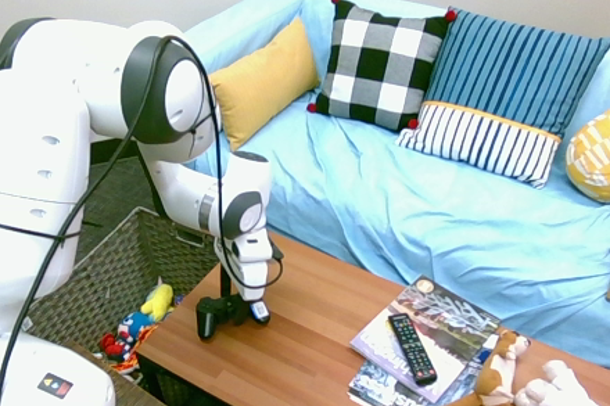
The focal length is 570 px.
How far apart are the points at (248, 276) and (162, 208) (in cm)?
19.8
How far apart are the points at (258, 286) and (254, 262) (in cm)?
4.6
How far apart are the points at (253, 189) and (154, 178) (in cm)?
17.1
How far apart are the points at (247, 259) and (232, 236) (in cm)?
8.4
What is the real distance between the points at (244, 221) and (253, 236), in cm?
10.7
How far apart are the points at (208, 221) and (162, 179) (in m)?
0.102
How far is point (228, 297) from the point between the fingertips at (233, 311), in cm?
4.1
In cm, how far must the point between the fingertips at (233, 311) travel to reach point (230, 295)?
4.2
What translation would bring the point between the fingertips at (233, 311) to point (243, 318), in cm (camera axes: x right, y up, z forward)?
2.4, -1.2, -4.6
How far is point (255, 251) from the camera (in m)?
1.039
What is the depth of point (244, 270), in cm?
104.3
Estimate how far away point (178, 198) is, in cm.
96.1
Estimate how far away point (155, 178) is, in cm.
90.8
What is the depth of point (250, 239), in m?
1.056
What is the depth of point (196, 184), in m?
0.962
